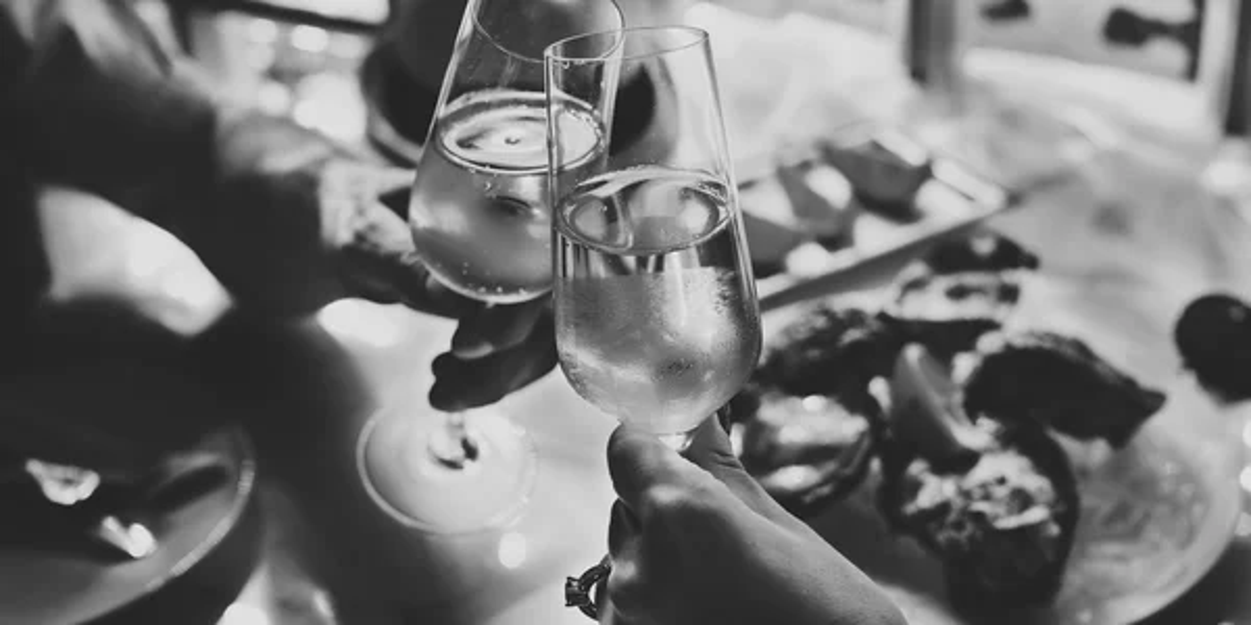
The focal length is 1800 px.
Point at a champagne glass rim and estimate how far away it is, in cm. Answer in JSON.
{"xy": [622, 36], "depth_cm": 55.5}
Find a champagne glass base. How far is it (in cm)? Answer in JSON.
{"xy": [445, 482], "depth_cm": 70.0}
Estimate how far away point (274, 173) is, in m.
0.848
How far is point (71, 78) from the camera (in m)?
0.963
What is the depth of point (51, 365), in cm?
78.7
